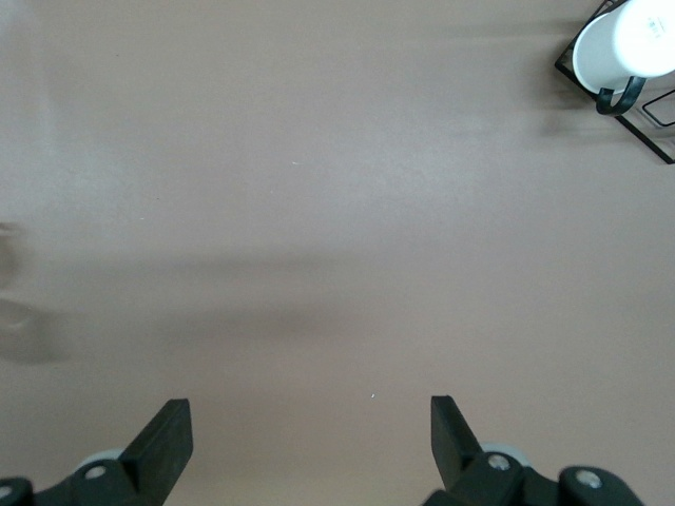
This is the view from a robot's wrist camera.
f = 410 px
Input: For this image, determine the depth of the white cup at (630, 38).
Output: 0.420 m.
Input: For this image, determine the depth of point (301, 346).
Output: 0.632 m.
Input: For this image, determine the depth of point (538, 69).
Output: 0.573 m.
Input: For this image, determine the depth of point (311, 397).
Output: 0.643 m.
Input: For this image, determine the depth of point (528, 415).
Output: 0.639 m.
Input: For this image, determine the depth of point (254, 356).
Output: 0.636 m.
